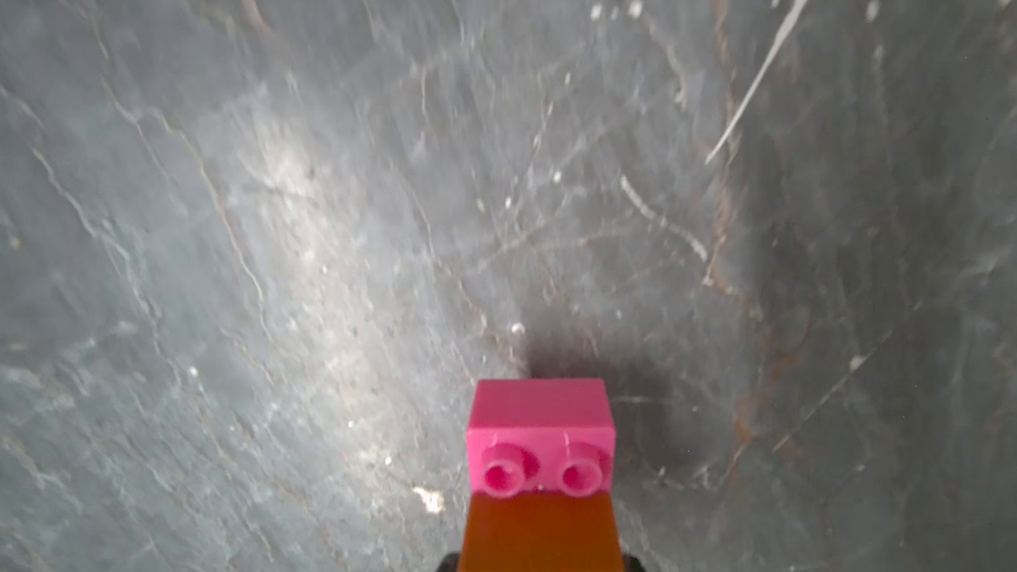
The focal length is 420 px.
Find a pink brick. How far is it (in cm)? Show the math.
Pixel: (542, 430)
Endpoints: (467, 439), (615, 436)
Size in pixels = sqrt((615 - 467)**2 + (439 - 436)**2) = 148 px
Real size ~ 3.1 cm
Distance from the camera = focal length * real size / size in pixels = 420 * 3.1 / 148 = 8.8 cm
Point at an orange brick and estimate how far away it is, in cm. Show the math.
Pixel: (542, 566)
Endpoints: (458, 570), (623, 569)
Size in pixels = sqrt((623 - 458)**2 + (570 - 569)**2) = 165 px
Real size ~ 3.1 cm
Distance from the camera = focal length * real size / size in pixels = 420 * 3.1 / 165 = 7.9 cm
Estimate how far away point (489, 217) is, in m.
0.116
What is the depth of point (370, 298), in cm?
12.1
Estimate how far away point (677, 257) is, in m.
0.121
